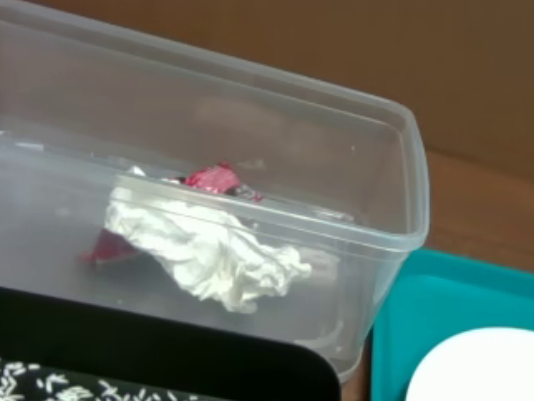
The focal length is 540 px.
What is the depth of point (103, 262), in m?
0.273
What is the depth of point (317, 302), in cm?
28.0
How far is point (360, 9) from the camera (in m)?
0.533
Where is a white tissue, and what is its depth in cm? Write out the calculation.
Pixel: (223, 267)
Opposite edges: (111, 200), (286, 294)
Span in pixels = √((286 - 111)² + (294 - 200)²) = 199 px
Actual span ≈ 9.4 cm
Depth = focal length · actual span / span in pixels = 540 · 9.4 / 199 = 25.5 cm
